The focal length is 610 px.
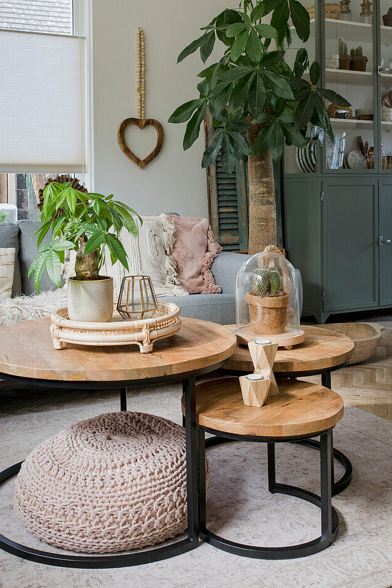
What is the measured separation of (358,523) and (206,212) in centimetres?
297

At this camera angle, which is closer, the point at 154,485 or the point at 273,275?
the point at 154,485

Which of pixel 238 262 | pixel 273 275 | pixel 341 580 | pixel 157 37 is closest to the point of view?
pixel 341 580

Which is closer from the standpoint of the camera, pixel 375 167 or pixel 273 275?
pixel 273 275

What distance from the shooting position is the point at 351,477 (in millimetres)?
2081

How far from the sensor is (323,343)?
203cm

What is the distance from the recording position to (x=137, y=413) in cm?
192

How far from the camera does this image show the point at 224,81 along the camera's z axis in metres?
3.30

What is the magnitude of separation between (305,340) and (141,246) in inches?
59.8

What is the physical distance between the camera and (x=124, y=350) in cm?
170

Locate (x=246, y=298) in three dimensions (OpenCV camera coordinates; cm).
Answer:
(17, 1, 208)

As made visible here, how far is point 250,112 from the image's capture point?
140 inches

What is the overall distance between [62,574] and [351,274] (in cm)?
343

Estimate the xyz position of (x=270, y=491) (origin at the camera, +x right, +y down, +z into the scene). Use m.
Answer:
(0.24, 0.63, 1.99)

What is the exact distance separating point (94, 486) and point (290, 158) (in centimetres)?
353

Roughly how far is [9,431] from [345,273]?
9.23ft

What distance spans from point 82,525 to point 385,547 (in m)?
0.80

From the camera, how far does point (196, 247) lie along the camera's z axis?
354 centimetres

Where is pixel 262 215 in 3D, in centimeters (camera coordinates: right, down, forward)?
(41, -48, 369)

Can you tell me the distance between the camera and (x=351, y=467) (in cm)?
210

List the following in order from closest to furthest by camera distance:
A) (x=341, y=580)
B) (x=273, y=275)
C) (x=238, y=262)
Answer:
(x=341, y=580)
(x=273, y=275)
(x=238, y=262)

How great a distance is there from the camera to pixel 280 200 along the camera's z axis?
15.3 ft

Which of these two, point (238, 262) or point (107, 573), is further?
point (238, 262)
